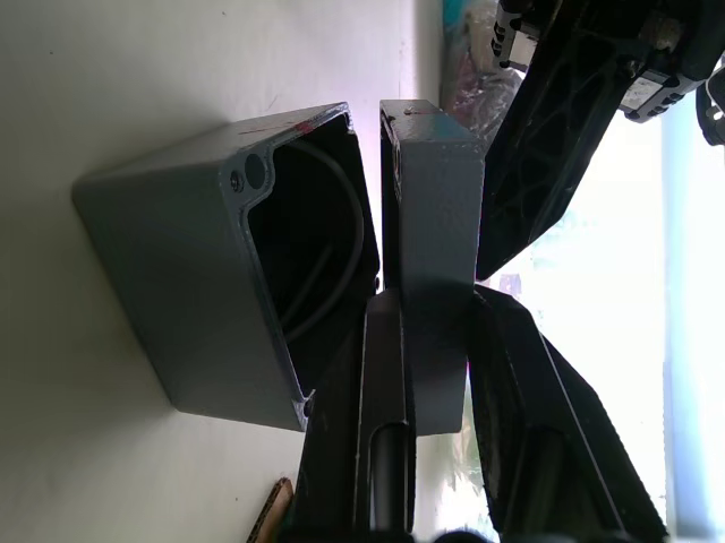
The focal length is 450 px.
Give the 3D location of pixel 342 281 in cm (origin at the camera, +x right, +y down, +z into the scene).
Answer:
(-0.7, 0.4, 14.6)

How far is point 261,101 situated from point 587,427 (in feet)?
0.447

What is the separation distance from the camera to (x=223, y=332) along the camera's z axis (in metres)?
0.092

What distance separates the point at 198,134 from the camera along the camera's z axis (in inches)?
4.65

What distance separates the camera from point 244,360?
0.094m

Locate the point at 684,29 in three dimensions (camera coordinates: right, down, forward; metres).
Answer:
(0.087, -0.065, 0.119)

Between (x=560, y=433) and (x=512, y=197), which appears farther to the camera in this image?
(x=512, y=197)

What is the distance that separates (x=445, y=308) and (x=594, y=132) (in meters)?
0.066

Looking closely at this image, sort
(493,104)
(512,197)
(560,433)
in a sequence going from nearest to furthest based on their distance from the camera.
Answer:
(560,433), (512,197), (493,104)

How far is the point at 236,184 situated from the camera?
0.263 ft

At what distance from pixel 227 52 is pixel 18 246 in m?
0.085

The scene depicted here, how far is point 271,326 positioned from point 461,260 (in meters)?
0.040

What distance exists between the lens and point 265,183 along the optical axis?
0.088 meters

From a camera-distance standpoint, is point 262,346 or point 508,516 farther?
point 262,346

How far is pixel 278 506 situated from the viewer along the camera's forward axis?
0.497 feet

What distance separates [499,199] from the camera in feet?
0.407

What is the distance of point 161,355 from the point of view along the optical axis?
10.1cm

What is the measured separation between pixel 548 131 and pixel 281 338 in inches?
3.41

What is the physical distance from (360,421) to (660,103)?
132 millimetres

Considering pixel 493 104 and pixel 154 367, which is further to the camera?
pixel 493 104

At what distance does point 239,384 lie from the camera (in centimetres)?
9.8

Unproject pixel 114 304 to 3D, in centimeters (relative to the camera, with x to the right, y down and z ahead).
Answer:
(-5.3, 0.8, 9.4)

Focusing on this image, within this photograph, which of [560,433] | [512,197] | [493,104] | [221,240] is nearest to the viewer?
[560,433]
